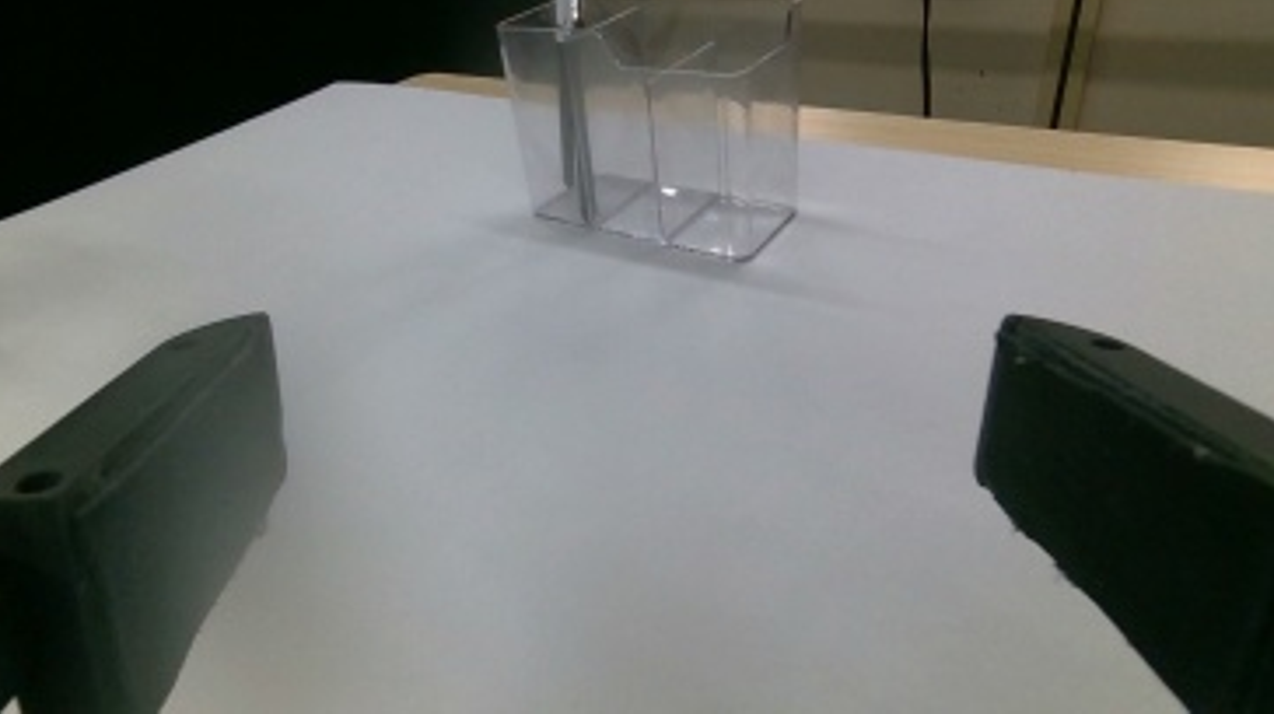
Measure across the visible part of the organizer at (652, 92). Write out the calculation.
True size ≈ 13.1 cm
Edges: (519, 129), (796, 129)
Size in the image = 796 − 519 = 277 px
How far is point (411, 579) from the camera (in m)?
0.219
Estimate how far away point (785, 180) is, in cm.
34.6
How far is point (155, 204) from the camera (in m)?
0.509
